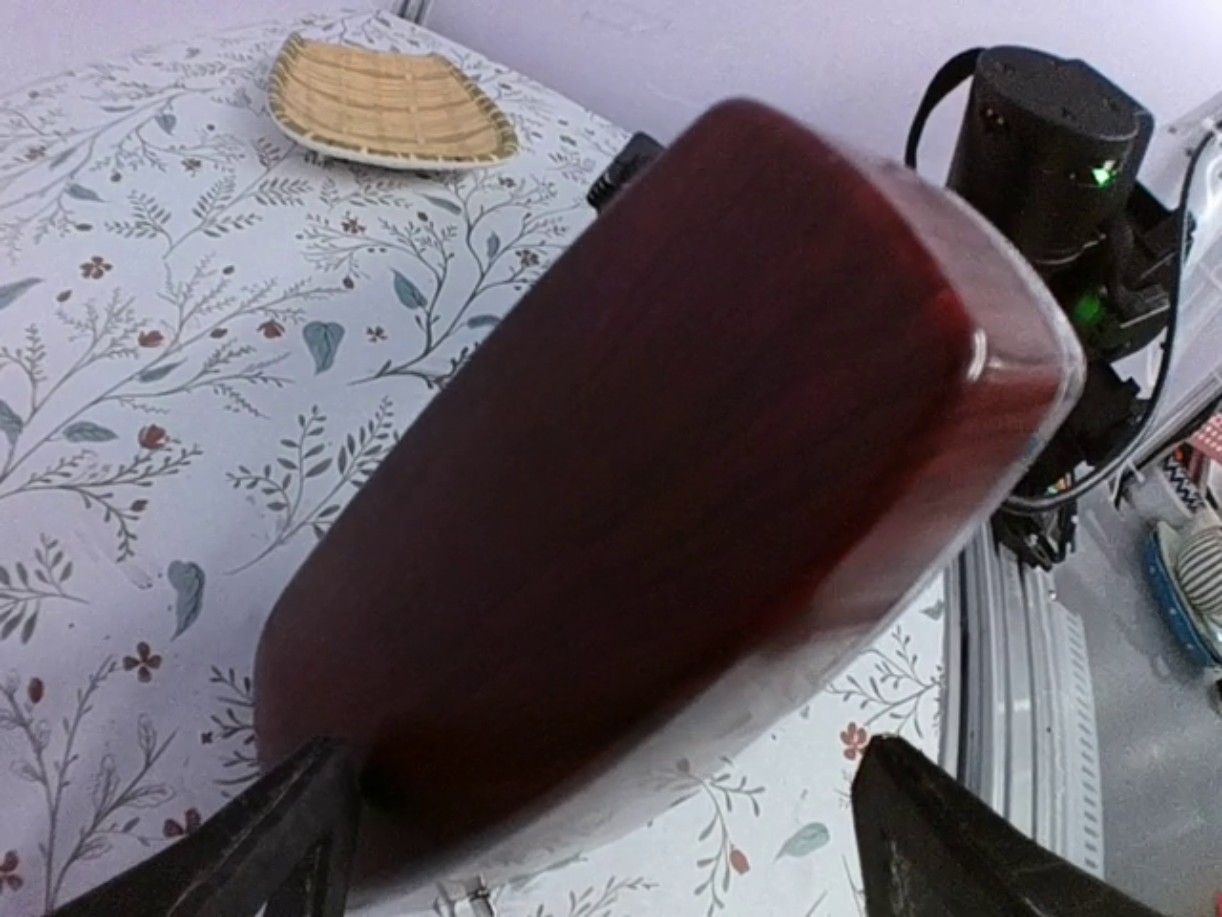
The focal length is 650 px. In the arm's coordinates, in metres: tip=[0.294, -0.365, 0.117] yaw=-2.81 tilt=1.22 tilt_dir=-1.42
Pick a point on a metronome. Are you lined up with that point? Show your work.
Metronome: at (650, 478)
Where the gripper would land if lowered vertically: (448, 848)
Offset right in the picture ≈ -0.017 m (measured in the arm's xy plane; from this camera angle, the point appears right of the landing spot)
Offset up in the picture ≈ 0.021 m
Picture right, in the arm's axes = (cos(yaw), sin(yaw)) = (cos(-2.81), sin(-2.81)) = (-0.946, -0.326)
Picture up, in the arm's axes = (-sin(yaw), cos(yaw)) = (0.326, -0.946)
Move = offset right × picture right + offset up × picture up = -0.017 × (-0.946, -0.326) + 0.021 × (0.326, -0.946) = (0.023, -0.014) m
Target = tip + move = (0.294, -0.365) + (0.023, -0.014) = (0.317, -0.379) m
Length of the move = √(0.023² + (-0.014)²) = 0.027 m
Lined up (within 0.02 m)? 0.027 ≥ 0.02, so no
